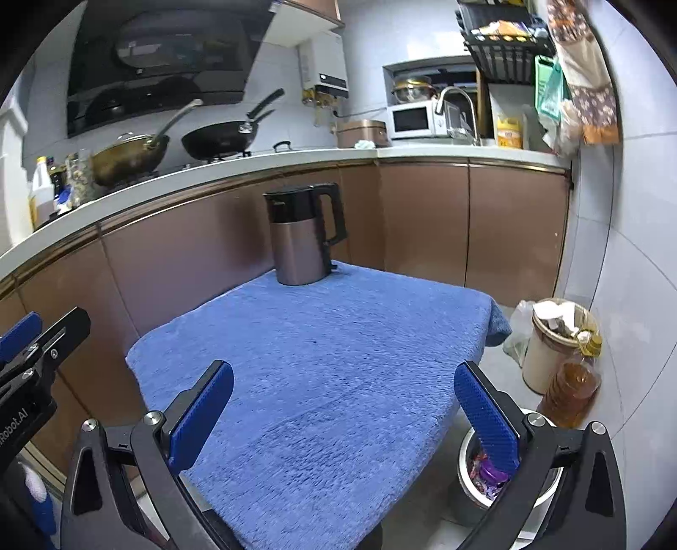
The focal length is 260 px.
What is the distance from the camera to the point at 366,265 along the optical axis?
1262mm

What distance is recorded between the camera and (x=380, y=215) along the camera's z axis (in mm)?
1288

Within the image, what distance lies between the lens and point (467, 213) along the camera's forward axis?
40.34 inches

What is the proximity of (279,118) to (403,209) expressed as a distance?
92.1 cm

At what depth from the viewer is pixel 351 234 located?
3.647ft

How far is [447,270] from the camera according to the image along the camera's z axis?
1201 millimetres

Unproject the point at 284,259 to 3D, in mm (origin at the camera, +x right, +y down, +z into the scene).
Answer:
(-150, -71, 643)

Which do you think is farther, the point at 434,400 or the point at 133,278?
the point at 133,278

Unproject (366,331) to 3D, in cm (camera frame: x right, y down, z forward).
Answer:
(3.9, 7.7, 45.1)

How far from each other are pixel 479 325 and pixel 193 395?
0.455 m

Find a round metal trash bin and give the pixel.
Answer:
[470, 486]

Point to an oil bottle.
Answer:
(571, 389)

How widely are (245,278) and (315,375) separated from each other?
1.508 ft

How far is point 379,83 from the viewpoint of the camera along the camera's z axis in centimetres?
140.3

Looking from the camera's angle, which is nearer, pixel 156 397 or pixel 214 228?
pixel 156 397

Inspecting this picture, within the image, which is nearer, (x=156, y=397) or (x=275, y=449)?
(x=275, y=449)

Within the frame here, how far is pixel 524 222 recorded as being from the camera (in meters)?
0.877

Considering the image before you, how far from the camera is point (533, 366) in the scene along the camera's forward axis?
710mm

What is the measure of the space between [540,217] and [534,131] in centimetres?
65.9
